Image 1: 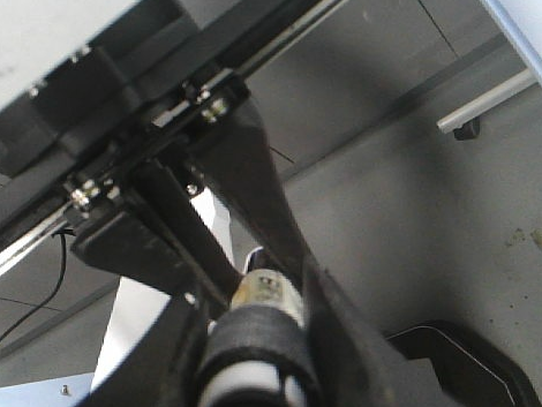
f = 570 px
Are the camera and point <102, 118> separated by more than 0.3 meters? No
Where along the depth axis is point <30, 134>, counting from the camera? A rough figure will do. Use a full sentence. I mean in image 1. The camera sees point <30, 134> at a depth of 0.14 meters.
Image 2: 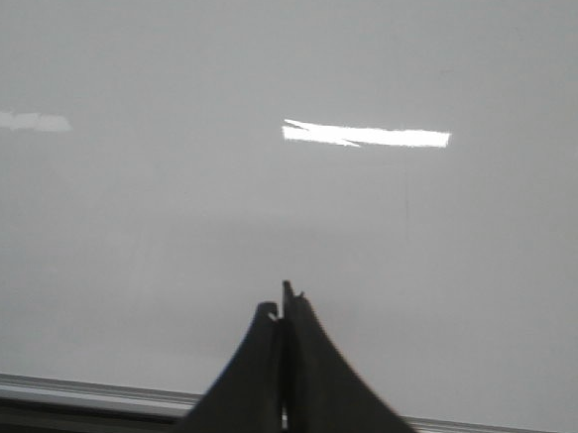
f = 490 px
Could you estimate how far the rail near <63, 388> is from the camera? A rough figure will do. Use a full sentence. The rail near <63, 388> appears at a camera distance of 0.38 meters.
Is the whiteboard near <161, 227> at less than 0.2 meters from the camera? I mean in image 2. No
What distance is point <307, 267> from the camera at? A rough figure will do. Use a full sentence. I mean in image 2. The photo places point <307, 267> at a depth of 0.35 meters.
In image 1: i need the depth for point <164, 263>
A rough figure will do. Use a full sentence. Point <164, 263> lies at roughly 0.16 meters from the camera.
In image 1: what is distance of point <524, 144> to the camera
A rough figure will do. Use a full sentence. Point <524, 144> appears at a camera distance of 1.05 meters.
